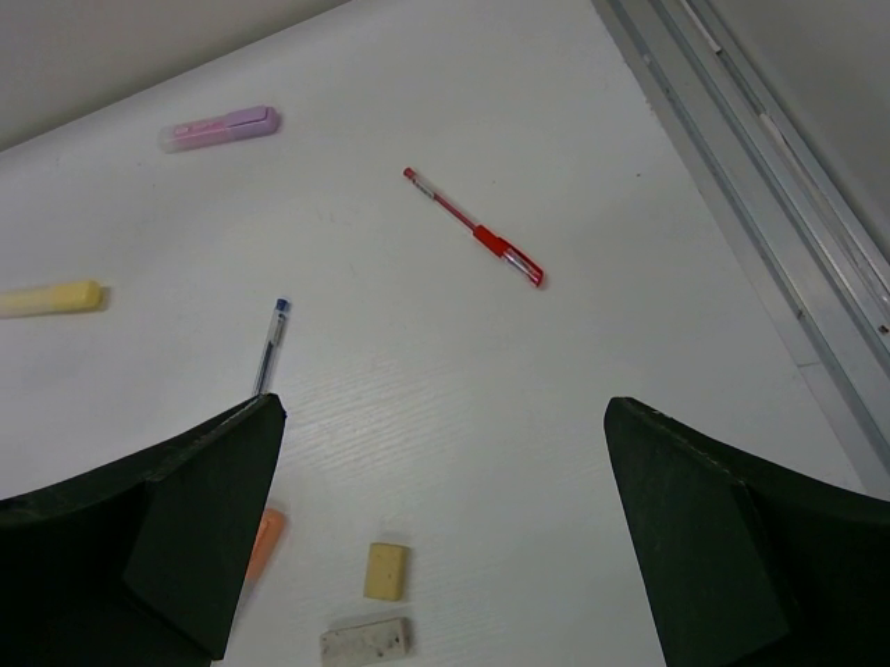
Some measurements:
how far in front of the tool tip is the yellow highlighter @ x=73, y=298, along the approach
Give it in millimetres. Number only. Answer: 238
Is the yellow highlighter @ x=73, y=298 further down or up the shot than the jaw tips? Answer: up
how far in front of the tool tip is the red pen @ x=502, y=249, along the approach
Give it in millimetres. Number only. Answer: 224
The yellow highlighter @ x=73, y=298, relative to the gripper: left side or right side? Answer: left
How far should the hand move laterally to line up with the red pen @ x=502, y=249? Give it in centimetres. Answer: 4.3 right
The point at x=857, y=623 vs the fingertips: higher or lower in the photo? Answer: lower
